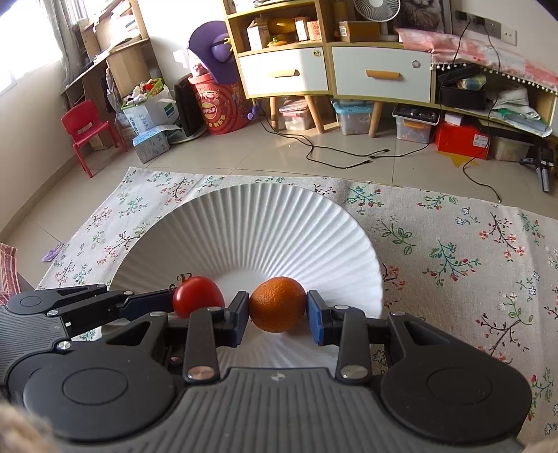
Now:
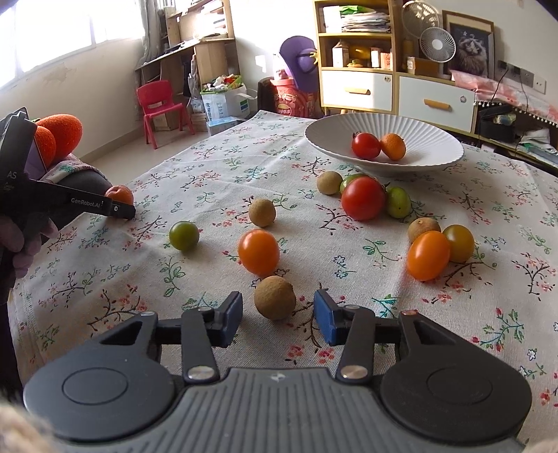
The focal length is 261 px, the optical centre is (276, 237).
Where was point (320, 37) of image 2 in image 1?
[230, 20]
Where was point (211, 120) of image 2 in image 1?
[138, 135]
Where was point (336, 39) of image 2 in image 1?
[249, 18]
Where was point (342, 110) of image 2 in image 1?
[271, 98]
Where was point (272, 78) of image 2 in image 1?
[190, 76]
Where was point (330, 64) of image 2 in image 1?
[248, 48]
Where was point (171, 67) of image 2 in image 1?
[94, 83]
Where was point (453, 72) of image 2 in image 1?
[400, 31]
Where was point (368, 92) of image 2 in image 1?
[297, 73]
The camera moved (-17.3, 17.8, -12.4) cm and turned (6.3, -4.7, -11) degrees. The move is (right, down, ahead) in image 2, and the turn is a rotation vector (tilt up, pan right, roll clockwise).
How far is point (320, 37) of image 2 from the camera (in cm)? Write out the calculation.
Match in image 1: (230, 20)
Lens distortion: too large to triangulate
Depth by eye ≈ 99.5 cm
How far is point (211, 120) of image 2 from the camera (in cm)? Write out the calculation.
Match in image 1: (138, 135)
Lens distortion: too large to triangulate
Depth by eye ≈ 157.6 cm
